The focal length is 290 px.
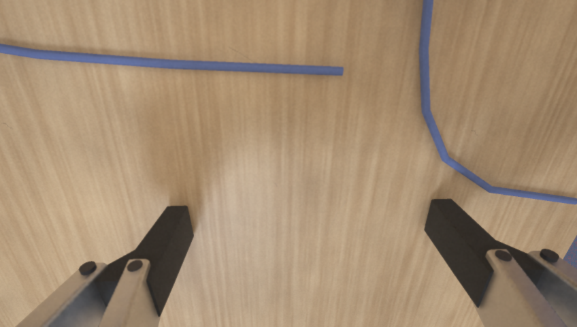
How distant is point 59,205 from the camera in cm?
12.6

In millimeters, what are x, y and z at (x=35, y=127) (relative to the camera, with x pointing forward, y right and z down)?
(111, -98, -14)

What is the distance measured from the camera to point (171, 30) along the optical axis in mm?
97

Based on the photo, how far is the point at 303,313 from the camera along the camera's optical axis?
160 mm

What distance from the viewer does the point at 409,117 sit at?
0.369 ft

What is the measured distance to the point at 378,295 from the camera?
155 mm

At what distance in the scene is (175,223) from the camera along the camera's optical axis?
0.114m

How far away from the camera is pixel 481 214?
133 millimetres

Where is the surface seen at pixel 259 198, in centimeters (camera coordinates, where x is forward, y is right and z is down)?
(12.7, -1.3, 1.6)

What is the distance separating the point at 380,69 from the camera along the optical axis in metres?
0.104

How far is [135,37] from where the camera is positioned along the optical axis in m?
0.098
